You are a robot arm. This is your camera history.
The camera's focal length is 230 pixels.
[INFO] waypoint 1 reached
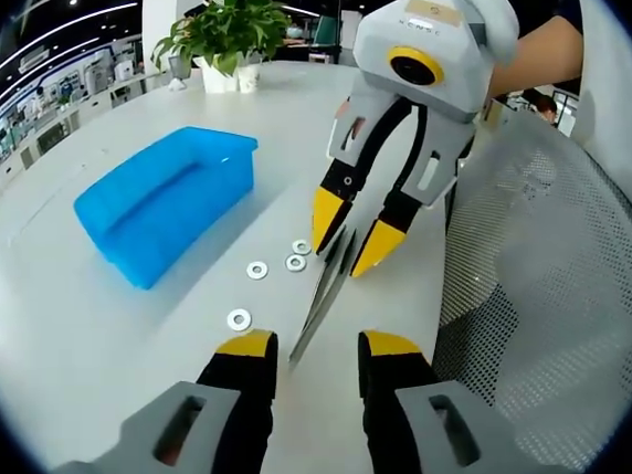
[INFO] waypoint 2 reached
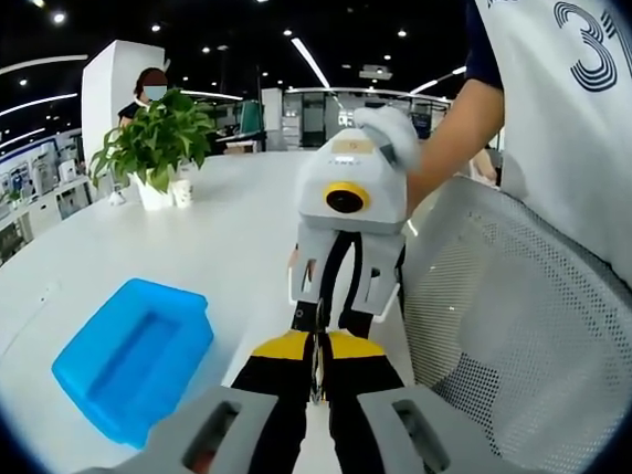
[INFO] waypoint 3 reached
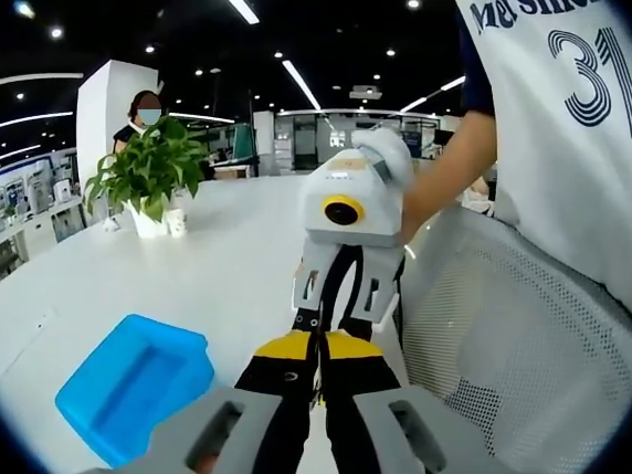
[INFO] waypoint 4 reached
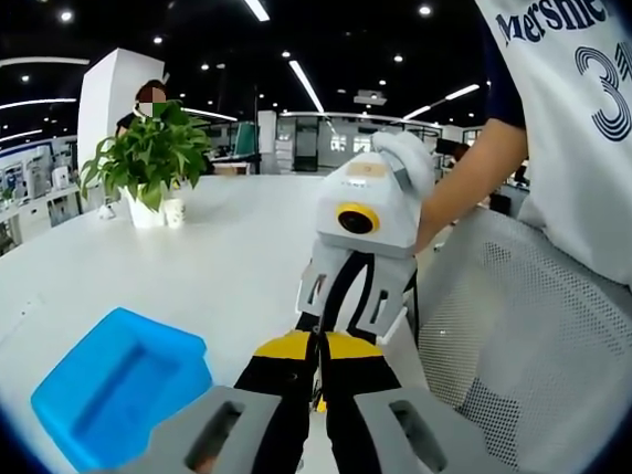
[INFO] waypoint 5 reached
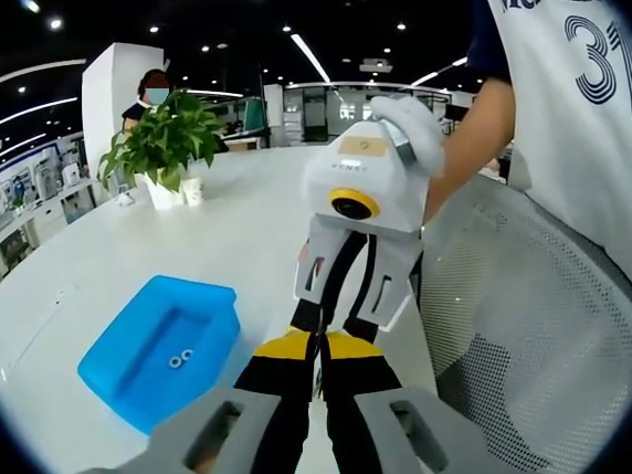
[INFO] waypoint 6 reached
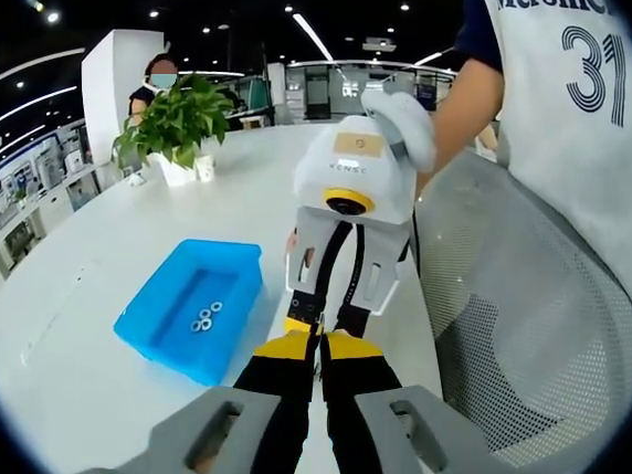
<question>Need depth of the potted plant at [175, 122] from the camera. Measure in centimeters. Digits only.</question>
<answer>45.4</answer>
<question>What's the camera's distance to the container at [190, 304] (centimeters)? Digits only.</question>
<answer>25.4</answer>
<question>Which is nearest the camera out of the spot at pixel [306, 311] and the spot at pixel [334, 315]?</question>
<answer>spot at pixel [306, 311]</answer>
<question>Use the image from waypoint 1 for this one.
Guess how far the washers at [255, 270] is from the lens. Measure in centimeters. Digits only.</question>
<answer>16.8</answer>
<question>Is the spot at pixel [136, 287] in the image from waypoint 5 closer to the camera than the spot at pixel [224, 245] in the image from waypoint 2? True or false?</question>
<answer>True</answer>
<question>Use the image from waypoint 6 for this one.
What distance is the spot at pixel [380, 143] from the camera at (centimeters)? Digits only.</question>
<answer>11.0</answer>
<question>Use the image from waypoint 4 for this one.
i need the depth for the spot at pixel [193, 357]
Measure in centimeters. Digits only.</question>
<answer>14.6</answer>
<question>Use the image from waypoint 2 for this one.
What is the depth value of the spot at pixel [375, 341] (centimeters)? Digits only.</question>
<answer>21.7</answer>
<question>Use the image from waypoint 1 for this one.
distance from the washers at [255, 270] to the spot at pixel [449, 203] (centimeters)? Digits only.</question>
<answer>23.6</answer>
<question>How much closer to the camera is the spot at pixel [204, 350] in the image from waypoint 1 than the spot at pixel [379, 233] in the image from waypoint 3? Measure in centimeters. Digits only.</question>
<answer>4.1</answer>
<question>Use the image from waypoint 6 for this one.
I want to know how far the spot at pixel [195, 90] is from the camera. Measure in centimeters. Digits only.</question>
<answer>51.1</answer>
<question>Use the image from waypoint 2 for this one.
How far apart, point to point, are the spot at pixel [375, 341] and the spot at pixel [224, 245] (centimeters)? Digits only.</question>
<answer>29.9</answer>
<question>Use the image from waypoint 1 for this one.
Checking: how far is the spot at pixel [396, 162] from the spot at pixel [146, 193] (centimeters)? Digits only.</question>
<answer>32.2</answer>
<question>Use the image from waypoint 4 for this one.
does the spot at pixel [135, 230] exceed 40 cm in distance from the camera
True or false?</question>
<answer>True</answer>
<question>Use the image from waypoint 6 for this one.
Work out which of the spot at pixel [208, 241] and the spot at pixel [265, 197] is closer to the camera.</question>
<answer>spot at pixel [208, 241]</answer>
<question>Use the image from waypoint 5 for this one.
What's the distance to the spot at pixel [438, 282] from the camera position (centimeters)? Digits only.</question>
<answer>26.9</answer>
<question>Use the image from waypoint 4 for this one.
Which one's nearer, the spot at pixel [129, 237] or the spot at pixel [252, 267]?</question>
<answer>spot at pixel [252, 267]</answer>
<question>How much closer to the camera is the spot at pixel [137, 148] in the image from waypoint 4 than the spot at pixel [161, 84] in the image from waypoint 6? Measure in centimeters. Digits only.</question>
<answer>57.2</answer>
